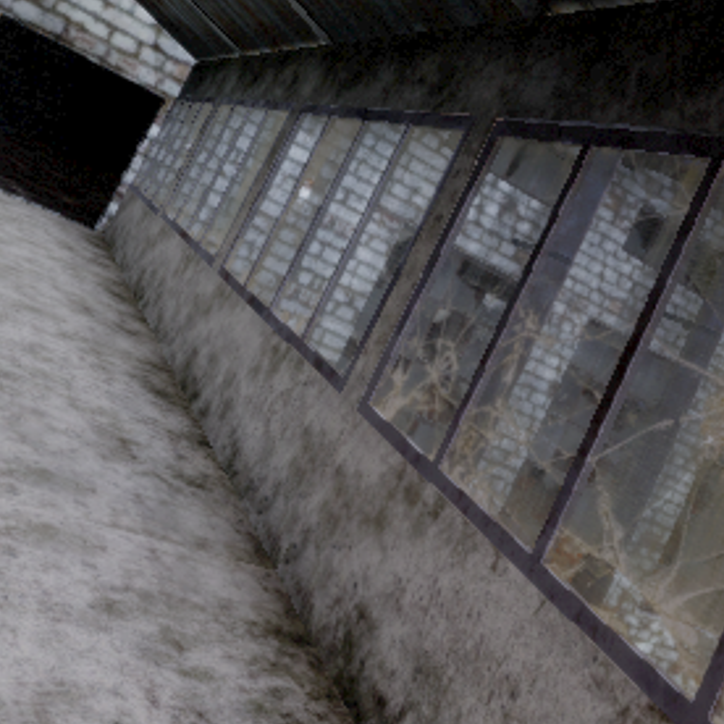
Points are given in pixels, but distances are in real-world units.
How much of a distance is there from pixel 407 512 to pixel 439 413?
28810 millimetres

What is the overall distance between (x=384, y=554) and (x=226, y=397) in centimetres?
240

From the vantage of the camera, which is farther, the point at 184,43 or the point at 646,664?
the point at 184,43

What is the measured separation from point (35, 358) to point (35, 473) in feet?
5.76

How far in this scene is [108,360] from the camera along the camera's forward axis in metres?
6.25

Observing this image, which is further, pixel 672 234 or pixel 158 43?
pixel 672 234

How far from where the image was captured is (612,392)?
2629mm

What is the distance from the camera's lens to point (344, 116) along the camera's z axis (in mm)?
5726

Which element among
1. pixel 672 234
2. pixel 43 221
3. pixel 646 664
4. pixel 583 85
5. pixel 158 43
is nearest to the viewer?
pixel 646 664

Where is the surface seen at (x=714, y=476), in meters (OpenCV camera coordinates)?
(18.52, 5.70, 43.91)

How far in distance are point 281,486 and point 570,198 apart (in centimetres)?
211

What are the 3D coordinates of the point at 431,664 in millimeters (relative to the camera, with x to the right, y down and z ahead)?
(247, 949, 2963)

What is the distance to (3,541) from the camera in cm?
331

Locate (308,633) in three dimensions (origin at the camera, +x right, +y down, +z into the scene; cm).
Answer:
(-19, 105, 370)

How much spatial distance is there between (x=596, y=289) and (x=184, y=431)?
12209 mm

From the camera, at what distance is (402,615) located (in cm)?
319

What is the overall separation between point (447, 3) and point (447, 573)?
3123mm

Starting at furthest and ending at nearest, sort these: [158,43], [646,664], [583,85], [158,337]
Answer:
[158,43], [158,337], [583,85], [646,664]

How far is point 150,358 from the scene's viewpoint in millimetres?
6896

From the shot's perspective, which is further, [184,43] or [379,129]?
[379,129]

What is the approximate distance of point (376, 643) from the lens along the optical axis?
3269 mm

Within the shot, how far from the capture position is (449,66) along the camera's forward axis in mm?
4522

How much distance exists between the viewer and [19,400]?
471cm
